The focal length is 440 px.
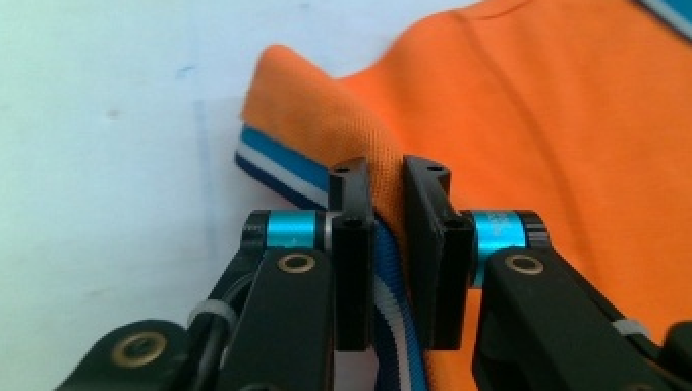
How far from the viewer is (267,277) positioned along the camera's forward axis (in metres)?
0.070

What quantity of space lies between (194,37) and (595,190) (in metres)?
0.178

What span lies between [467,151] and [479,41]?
62 millimetres

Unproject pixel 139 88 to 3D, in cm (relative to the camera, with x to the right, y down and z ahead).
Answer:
(-8.4, -4.3, 17.8)

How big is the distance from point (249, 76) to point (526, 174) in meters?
0.119

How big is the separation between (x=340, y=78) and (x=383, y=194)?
0.295 ft

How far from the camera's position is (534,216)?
0.088 metres

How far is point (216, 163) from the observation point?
161mm

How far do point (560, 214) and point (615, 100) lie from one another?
2.79 inches

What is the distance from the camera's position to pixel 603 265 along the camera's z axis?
15.2cm

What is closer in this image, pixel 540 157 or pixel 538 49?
pixel 540 157

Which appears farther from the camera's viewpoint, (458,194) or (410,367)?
(458,194)

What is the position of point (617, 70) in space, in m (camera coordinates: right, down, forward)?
(0.125, -0.058, 0.202)

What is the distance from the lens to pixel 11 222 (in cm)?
14.3

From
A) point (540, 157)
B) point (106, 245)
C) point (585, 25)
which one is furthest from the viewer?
point (585, 25)

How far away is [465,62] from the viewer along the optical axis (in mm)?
193

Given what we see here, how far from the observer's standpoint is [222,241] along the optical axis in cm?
14.5

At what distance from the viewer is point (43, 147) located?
160 mm

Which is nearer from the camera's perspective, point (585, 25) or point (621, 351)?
point (621, 351)

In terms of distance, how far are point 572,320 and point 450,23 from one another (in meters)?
0.174

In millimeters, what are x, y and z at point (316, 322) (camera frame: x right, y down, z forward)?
(-4, 17, 61)

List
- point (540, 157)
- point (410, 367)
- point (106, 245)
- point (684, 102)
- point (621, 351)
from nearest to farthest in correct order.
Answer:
point (621, 351), point (410, 367), point (106, 245), point (540, 157), point (684, 102)

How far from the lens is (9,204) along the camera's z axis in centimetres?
14.7
